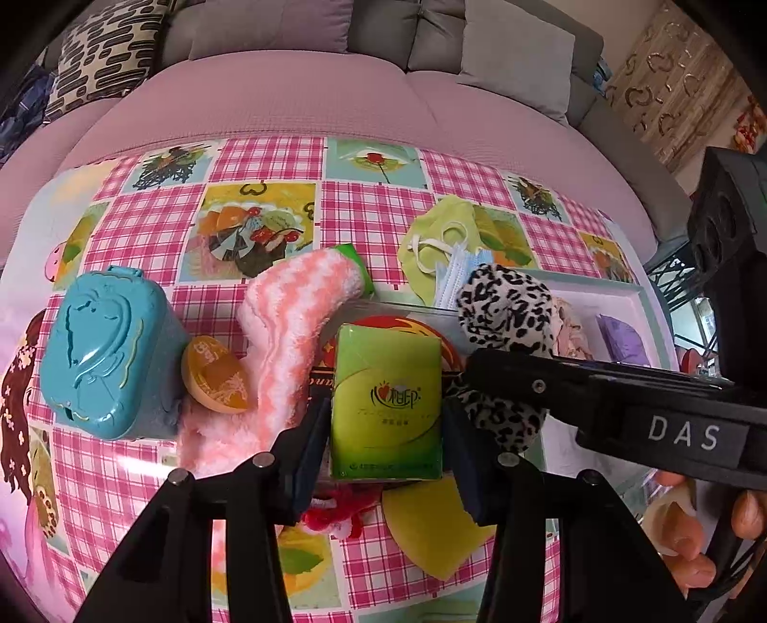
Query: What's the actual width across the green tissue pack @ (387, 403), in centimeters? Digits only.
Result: 4.4
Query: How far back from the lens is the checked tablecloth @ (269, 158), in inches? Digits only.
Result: 10.5
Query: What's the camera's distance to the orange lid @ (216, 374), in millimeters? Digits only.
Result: 146
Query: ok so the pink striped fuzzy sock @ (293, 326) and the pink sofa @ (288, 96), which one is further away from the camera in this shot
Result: pink sofa
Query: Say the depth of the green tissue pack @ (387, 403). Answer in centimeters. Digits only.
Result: 11.3
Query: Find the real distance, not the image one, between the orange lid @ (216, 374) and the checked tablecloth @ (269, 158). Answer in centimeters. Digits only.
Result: 24.6
